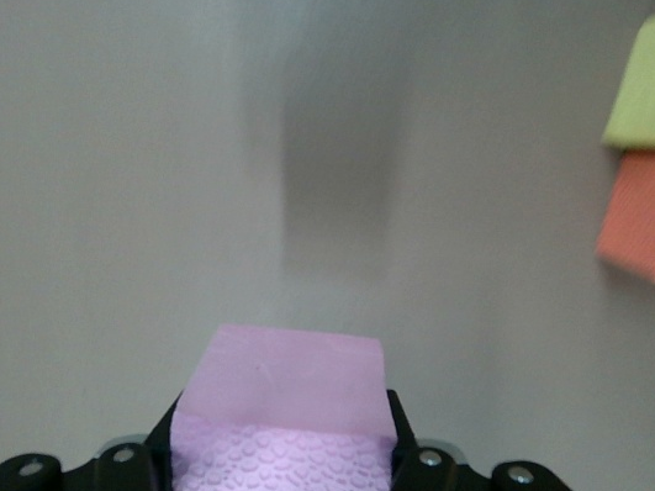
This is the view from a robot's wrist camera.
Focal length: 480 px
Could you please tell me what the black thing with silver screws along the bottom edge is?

It appears to be the robot's gripper.

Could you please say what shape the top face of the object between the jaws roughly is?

Roughly a four-sided shape

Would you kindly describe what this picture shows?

A black gripper is at the bottom with a pinkish-purple block between its jaws, above a plain grey surface, with a yellow-green block and an orange-red block partly visible at the right edge.

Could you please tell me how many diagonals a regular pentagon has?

A regular pentagon has five diagonals.

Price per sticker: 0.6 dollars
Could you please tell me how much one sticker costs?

0.6 dollars

What's the camera-distance offset of point (559,220) beyond the pink block at (284,389)? (Unit: centimeters) Number only.

14.9

Give the depth of point (584,84) relative to the camera. (Unit: centimeters) Number only.

26.8

